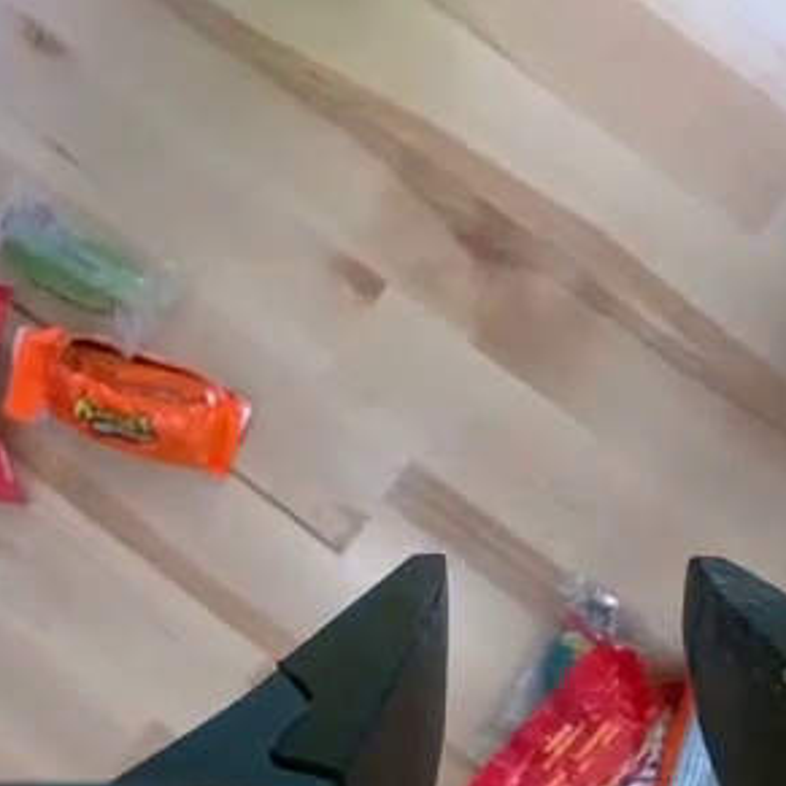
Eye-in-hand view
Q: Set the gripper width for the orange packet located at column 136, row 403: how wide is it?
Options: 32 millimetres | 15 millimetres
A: 32 millimetres
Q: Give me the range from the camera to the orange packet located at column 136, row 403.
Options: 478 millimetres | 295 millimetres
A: 295 millimetres
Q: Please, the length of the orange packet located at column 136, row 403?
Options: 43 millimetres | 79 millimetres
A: 79 millimetres
